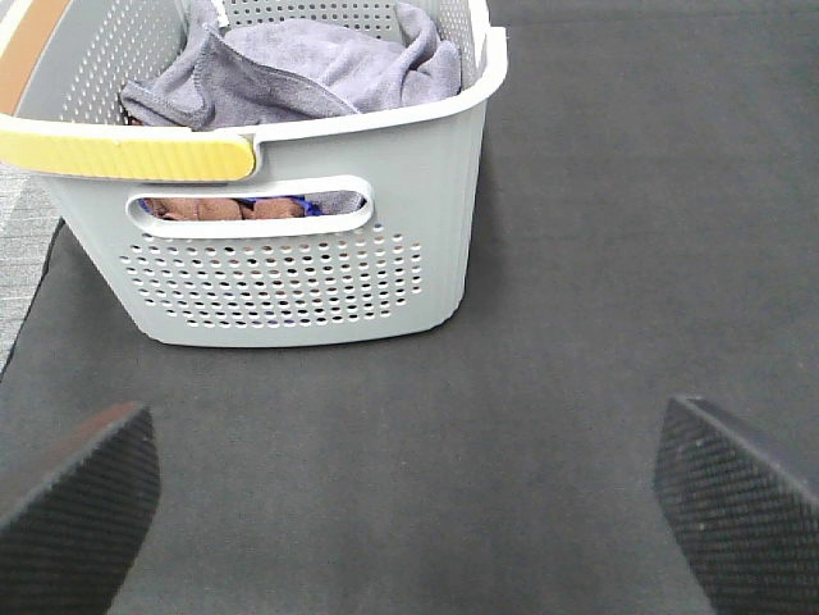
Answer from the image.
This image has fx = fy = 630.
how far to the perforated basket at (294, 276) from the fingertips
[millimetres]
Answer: approximately 251 mm
